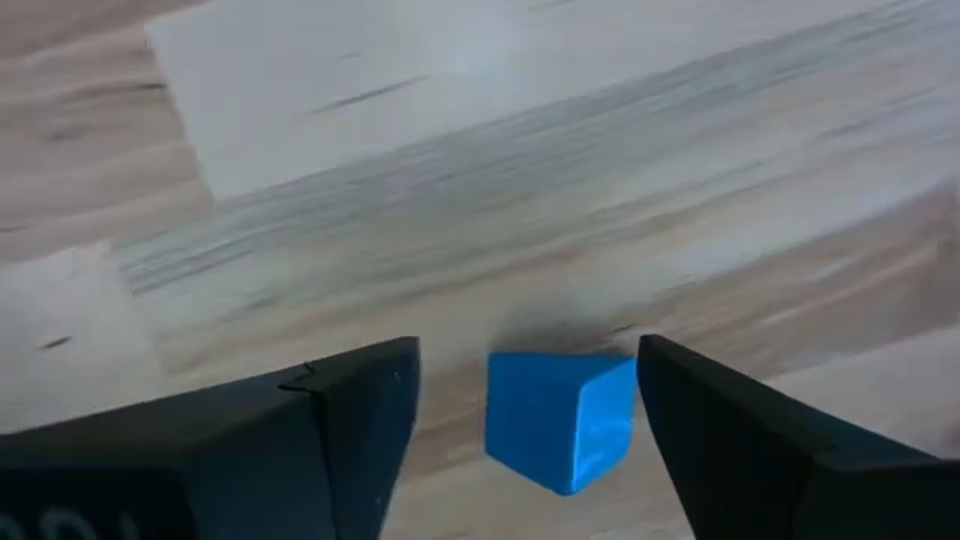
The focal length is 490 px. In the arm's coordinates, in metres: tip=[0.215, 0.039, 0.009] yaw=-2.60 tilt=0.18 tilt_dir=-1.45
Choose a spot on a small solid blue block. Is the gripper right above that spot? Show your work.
Small solid blue block: pixel (558, 395)
Where the gripper would land: (517, 331)
Error right in the picture ≈ 0.009 m
Error up in the picture ≈ -0.011 m
Picture right, in the arm's axes = (cos(yaw), sin(yaw)) = (cos(-2.60), sin(-2.60)) = (-0.857, -0.516)
Picture up, in the arm's axes = (-sin(yaw), cos(yaw)) = (0.516, -0.857)
Move = error right × picture right + error up × picture up = 0.009 × (-0.857, -0.516) + (-0.011) × (0.516, -0.857) = (-0.013, 0.005) m
Goal = tip + move = (0.215, 0.039) + (-0.013, 0.005) = (0.202, 0.044) m
Length of the move = √((-0.013)² + 0.005²) = 0.014 m
Lined up (within 0.02 m)? 0.014 < 0.02, so yes
